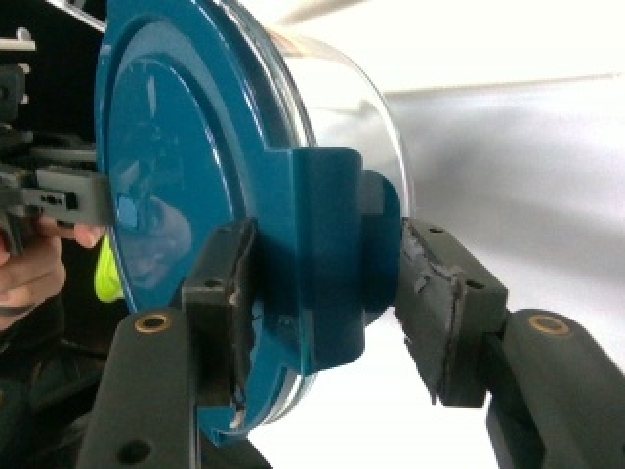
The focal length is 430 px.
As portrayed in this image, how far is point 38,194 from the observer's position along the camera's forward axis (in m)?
0.19

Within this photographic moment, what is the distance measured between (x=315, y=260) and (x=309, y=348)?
0.062 ft

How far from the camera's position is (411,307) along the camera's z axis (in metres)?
0.10

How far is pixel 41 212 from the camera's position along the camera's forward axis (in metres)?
0.20

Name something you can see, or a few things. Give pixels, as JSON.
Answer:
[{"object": "teal lid", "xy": [180, 196]}]

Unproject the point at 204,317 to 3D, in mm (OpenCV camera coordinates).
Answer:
(-18, 13, 68)

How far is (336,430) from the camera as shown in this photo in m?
0.24

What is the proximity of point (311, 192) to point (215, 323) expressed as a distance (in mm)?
33

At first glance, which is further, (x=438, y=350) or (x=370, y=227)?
(x=370, y=227)

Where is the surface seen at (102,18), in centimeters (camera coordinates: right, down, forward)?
(-53.8, -55.3, 104.3)

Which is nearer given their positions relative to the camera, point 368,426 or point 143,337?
point 143,337

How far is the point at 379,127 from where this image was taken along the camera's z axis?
0.17 meters

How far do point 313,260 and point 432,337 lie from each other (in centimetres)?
2.7

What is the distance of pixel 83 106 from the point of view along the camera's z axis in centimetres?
106.7

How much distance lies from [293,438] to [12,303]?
0.19 metres

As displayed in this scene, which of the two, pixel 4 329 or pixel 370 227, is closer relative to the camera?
pixel 370 227

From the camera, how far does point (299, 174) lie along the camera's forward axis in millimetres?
86

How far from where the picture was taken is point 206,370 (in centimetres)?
7.0
